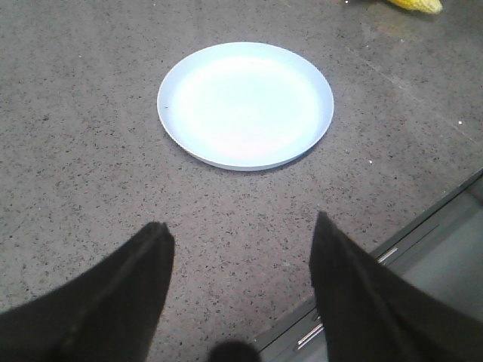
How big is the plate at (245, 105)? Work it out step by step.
True span ≈ 18.2 cm
Edge pixels: (158, 106), (333, 106)
Span in the image = 333 - 158 = 175 px
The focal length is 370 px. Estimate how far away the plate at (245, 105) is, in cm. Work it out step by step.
Depth = focal length × true span / span in the image = 370 × 18.2 / 175 = 38.5 cm
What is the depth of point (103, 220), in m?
0.323
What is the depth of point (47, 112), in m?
0.399
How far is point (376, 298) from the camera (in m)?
0.078
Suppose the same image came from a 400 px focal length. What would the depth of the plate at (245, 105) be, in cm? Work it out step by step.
Depth = focal length × true span / span in the image = 400 × 18.2 / 175 = 41.6 cm
